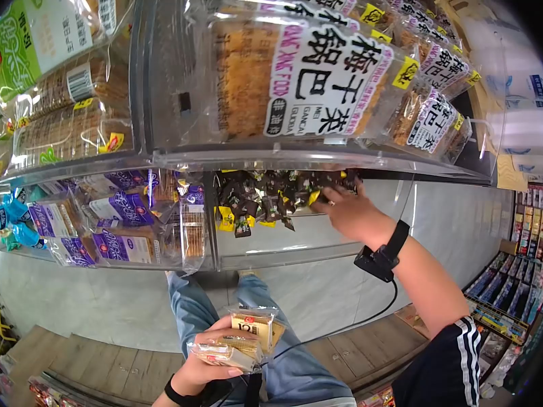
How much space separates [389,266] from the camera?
0.805ft

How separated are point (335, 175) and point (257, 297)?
1.868 ft

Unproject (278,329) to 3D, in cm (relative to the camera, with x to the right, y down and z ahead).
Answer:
(1.0, 15.1, 22.0)

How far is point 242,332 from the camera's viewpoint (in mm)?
198

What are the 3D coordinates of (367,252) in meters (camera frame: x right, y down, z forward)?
(0.145, 0.073, 0.284)

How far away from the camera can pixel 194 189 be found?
21.3cm

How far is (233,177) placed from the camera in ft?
1.100

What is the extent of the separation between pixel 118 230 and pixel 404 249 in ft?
1.197

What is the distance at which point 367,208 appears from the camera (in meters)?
0.307

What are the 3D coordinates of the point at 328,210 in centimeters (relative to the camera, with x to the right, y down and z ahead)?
(10.2, 1.2, 36.5)

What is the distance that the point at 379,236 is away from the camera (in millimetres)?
265

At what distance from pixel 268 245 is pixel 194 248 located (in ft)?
2.480

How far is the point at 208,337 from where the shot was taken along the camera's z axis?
0.622 feet

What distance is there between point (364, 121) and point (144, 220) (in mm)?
244

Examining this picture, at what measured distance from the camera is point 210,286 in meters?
0.971

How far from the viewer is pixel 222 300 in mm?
976
